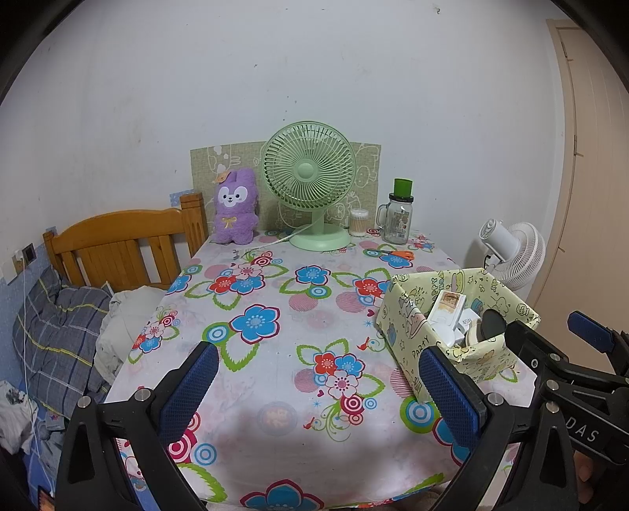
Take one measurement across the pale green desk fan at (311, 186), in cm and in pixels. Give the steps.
Real size: about 19.6 cm
Opposite edges: (267, 186), (352, 186)
Apparent size = 352 - 267 = 85 px
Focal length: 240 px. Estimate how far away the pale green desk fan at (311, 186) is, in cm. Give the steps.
Distance from the camera = focal length * real size / apparent size = 240 * 19.6 / 85 = 55.3 cm
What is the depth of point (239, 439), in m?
0.210
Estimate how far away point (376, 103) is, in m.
0.589
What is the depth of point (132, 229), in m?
0.661
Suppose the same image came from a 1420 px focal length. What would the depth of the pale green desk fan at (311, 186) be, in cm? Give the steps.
Distance from the camera = focal length * real size / apparent size = 1420 * 19.6 / 85 = 327.4 cm
